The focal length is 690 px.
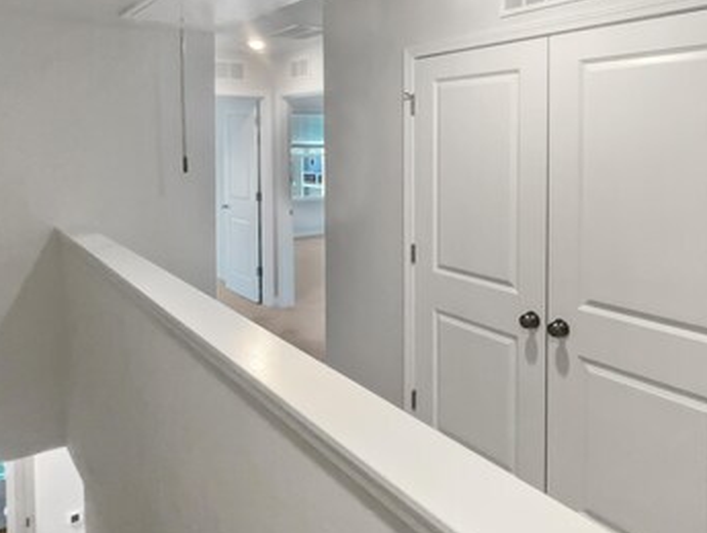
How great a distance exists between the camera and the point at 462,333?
2817 mm

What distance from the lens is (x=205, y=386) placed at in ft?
5.87

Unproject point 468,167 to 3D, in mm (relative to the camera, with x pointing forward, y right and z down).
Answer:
(2710, 445, -385)

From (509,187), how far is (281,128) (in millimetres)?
4272

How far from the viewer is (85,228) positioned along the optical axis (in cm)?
395

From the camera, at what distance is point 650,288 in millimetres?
2117

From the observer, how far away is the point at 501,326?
2.64 m

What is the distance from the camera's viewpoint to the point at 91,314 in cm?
320

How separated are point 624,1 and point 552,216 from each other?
70 cm

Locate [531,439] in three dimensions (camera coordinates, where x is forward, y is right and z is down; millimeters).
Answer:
(2539, 656, 639)

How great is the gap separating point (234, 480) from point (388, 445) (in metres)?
0.66

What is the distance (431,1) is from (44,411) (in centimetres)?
302

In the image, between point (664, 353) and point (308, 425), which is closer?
point (308, 425)

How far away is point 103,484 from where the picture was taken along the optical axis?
3044 millimetres

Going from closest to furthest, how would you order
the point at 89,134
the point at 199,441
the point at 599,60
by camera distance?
the point at 199,441 → the point at 599,60 → the point at 89,134

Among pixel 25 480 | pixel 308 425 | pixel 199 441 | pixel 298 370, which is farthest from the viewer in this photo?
pixel 25 480

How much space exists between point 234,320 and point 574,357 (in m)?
1.19

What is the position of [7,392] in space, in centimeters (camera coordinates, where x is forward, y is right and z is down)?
(381, -192, 70)

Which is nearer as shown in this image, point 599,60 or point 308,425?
point 308,425

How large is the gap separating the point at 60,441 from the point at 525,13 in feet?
11.0

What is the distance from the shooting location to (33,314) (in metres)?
3.82

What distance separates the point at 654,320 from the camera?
2121 mm

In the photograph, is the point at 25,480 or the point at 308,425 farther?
the point at 25,480
